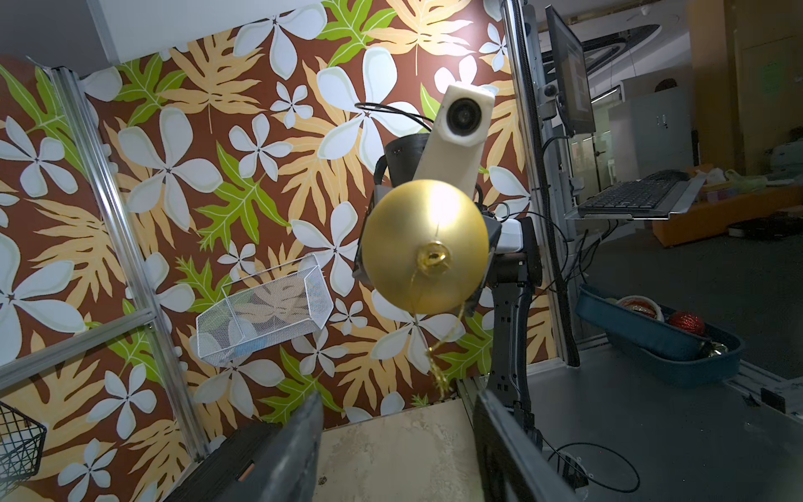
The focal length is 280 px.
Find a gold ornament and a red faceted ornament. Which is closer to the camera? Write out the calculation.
Gold ornament: at (425, 236), depth ≈ 10.8 cm
Red faceted ornament: at (687, 321), depth ≈ 59.0 cm
Compare the depths: 10.8 < 59.0
Closer to the camera: gold ornament
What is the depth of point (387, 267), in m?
0.113
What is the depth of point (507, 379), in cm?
44.7
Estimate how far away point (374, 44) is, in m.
0.647
